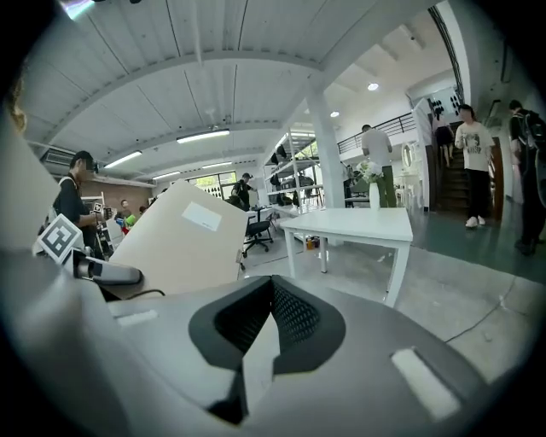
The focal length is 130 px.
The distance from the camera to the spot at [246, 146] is 4.3 metres.
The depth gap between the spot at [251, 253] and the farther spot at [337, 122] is 3.9 metres.
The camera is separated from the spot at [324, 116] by 1.7 metres.
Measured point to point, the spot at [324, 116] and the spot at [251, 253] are 2.6 metres apart.
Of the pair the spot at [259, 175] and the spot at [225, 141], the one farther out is the spot at [259, 175].
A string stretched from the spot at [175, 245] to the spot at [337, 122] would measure 8.9 metres.
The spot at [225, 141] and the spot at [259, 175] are 2.4 metres apart.
